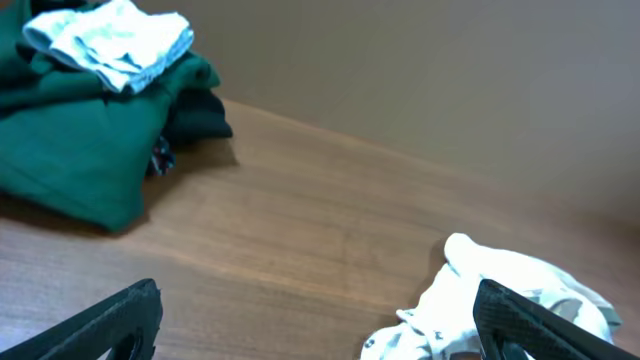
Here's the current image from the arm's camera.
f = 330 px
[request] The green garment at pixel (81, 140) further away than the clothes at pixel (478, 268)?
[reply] No.
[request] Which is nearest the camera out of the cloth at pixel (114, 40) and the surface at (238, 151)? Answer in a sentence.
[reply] It's the cloth at pixel (114, 40).
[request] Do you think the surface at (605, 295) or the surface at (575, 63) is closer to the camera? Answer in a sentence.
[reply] That's the surface at (605, 295).
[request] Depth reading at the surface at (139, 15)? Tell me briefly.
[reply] Approximately 36.0 cm.
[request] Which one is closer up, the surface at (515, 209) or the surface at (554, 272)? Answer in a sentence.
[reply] The surface at (554, 272) is nearer.
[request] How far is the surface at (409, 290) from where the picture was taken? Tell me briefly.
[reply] Around 34.0 cm.
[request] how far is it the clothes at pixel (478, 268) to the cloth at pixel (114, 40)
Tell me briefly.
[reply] Around 45.0 cm.
